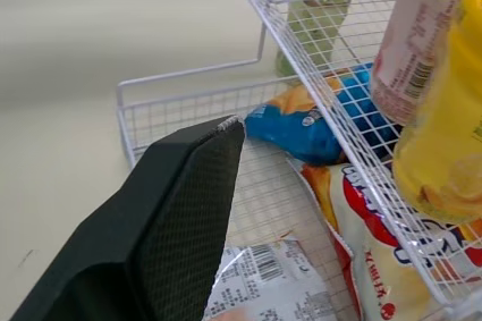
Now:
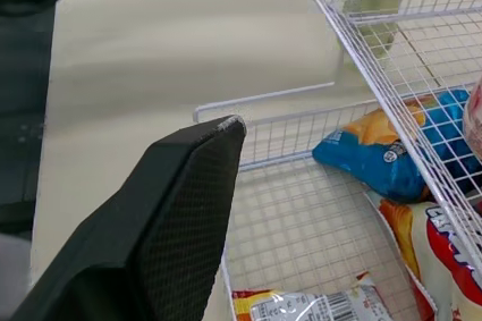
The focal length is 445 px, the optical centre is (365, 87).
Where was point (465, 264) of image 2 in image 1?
[375, 212]
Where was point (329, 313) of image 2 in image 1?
[253, 262]
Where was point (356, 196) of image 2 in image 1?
[281, 166]
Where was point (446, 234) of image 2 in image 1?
[359, 188]
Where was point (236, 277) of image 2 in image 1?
hidden
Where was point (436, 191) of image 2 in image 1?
[339, 135]
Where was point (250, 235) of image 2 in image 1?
hidden
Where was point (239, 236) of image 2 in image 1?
hidden
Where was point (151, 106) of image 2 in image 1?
[72, 86]
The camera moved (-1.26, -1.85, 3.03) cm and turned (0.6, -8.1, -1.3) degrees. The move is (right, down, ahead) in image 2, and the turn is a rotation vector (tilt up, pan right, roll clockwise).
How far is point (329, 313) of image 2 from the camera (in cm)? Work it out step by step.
Match in image 1: (253, 262)
Lens distortion: small
Without the rotation = (253, 262) rotated by (-0.6, 8.1, 1.3) degrees = (314, 261)
Parallax in y = 261 - 313 = -52 px
Pixels from centre = 261 - 87 = 174 px
Depth = (focal length · move down - pixels from centre · move ahead) / parallax = (445 · (-1.85) - 174 · 3.03) / (-52) = (-823.25 - 527.22) / (-52) = -1350.47 / (-52) = 26.0 cm
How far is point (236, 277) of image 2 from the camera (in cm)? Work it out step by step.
Match in image 1: hidden, so can't triangulate
Depth ≈ 29.9 cm
